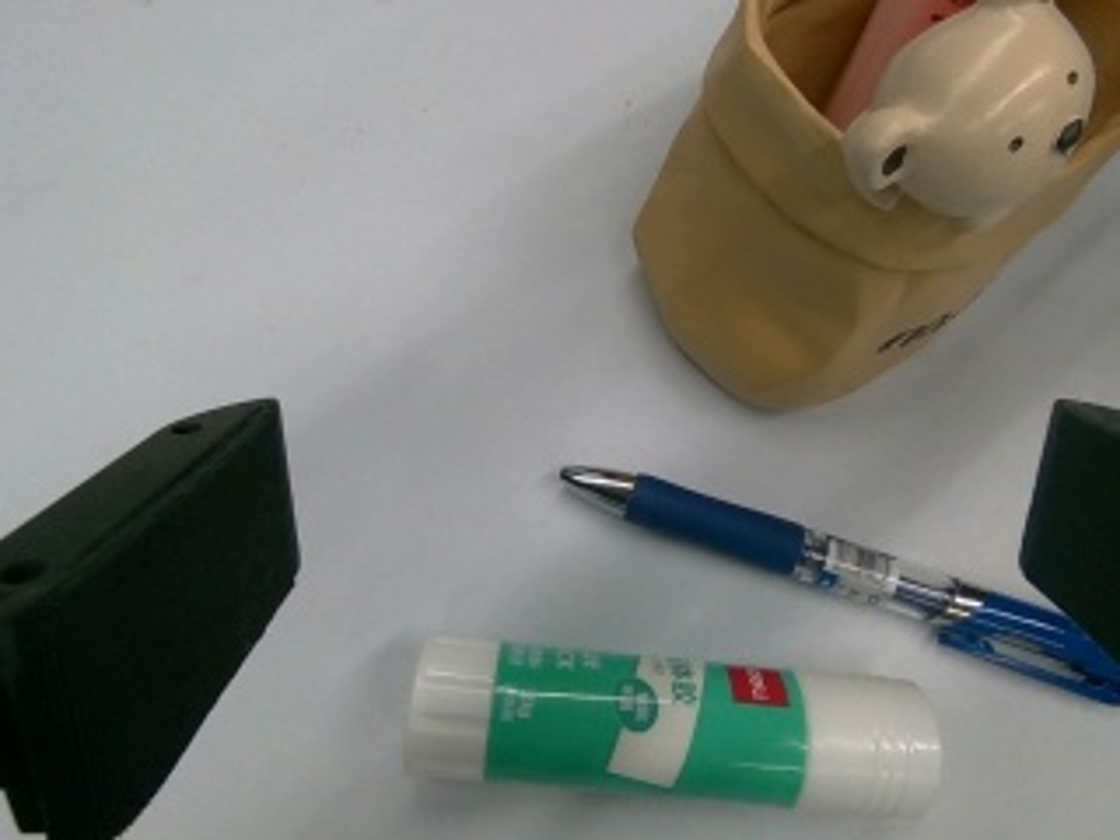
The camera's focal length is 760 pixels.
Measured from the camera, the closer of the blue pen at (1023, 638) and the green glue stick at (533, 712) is the green glue stick.
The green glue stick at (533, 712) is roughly 23 millimeters across.
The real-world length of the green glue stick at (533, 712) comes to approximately 95 millimeters.
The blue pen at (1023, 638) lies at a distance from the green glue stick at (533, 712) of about 108 millimeters.
